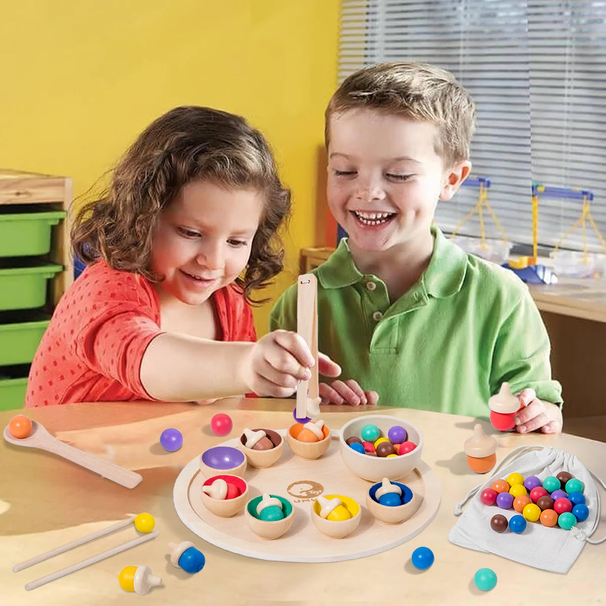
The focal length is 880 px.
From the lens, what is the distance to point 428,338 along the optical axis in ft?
4.56

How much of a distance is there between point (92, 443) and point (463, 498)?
0.43 m

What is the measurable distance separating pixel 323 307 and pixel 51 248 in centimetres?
118

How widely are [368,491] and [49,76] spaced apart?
2.20m

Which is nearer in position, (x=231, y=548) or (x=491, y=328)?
(x=231, y=548)

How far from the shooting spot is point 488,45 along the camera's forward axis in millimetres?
2865

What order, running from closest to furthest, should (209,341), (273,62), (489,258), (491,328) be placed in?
(209,341), (491,328), (489,258), (273,62)

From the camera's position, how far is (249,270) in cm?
144

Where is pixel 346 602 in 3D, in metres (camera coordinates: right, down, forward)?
(0.03, 0.24, 0.69)

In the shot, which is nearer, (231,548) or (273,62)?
(231,548)

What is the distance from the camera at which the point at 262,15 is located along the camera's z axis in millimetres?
3053

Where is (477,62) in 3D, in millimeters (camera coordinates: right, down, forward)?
(576, -791, 2904)

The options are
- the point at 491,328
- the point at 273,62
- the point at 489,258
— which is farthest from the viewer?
the point at 273,62

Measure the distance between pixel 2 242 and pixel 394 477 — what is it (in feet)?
5.32

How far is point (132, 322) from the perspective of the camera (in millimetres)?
1119

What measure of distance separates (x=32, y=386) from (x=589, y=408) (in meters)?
1.74

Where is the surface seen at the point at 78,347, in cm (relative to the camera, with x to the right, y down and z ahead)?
(-29, 6, 114)

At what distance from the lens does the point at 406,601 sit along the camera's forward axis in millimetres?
697

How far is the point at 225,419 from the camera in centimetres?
106

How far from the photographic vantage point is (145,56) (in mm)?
2857

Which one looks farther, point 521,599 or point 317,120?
point 317,120

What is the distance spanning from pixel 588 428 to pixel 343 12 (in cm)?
177

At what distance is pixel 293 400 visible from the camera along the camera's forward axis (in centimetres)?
121
